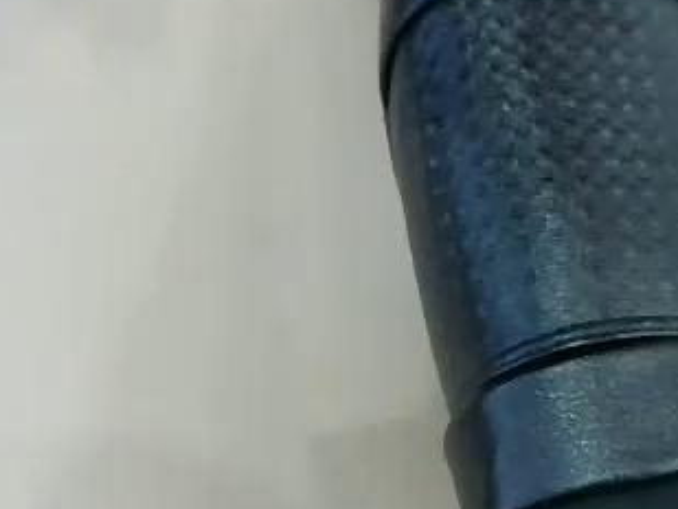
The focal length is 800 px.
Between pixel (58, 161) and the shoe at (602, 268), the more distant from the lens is pixel (58, 161).
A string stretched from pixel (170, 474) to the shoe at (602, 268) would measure 16.8 centimeters.
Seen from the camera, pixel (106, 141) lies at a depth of 22.6 centimeters.
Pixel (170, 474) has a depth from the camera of 24.0 centimeters.
